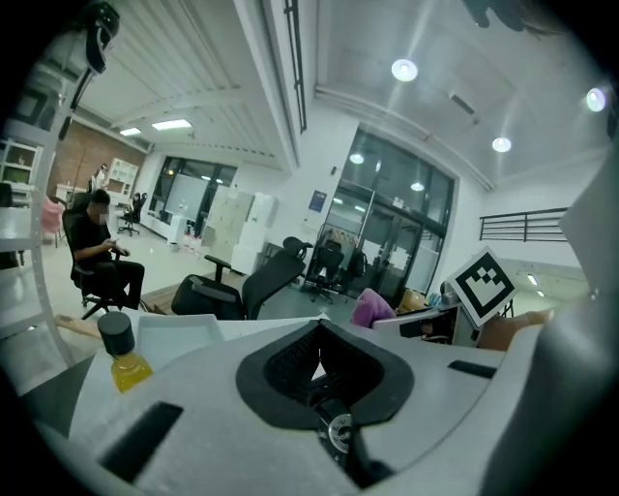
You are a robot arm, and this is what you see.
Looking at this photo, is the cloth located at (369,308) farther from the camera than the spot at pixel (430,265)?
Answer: no
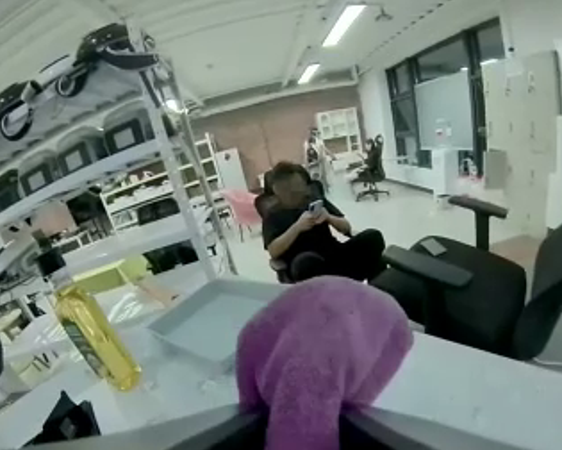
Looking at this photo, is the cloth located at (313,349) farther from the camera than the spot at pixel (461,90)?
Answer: no
